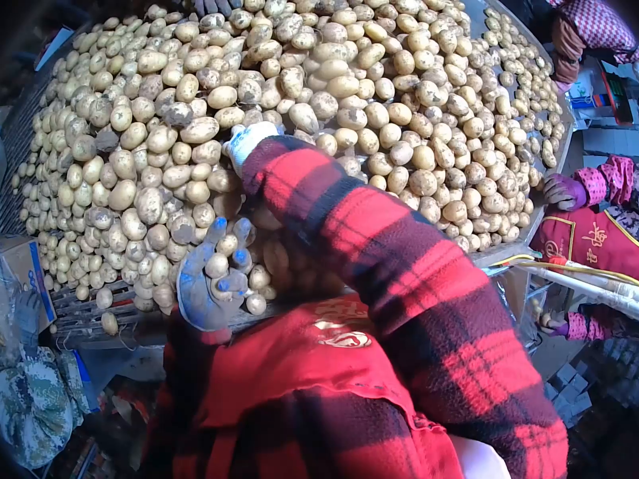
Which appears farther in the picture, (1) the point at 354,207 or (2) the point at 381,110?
(2) the point at 381,110

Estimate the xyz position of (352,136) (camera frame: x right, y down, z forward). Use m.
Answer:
(0.057, -0.185, 0.408)

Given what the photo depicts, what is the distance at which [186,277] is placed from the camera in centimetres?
27.2

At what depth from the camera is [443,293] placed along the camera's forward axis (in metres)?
0.16

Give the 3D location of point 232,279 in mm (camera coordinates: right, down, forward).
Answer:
(-106, 48, 284)

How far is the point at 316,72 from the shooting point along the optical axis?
379 millimetres

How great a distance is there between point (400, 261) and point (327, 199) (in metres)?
0.09

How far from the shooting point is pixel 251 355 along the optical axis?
0.23m

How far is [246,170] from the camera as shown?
0.26 m

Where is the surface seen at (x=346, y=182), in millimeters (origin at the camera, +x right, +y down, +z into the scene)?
(27, -57, 239)

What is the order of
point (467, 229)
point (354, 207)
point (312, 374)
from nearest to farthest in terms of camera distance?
point (312, 374)
point (354, 207)
point (467, 229)

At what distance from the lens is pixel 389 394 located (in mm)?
130

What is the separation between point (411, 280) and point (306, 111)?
0.34 metres

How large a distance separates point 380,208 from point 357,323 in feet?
0.38

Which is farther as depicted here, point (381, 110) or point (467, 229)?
point (467, 229)

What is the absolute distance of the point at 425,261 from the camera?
0.17m

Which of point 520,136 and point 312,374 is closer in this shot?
point 312,374

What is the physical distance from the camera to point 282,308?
468 millimetres

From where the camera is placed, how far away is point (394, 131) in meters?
0.40

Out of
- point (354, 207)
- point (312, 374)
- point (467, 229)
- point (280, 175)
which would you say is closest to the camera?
point (312, 374)

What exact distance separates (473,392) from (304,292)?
0.38m

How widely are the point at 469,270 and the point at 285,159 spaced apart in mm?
197

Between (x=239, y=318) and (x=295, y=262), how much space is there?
0.524 feet
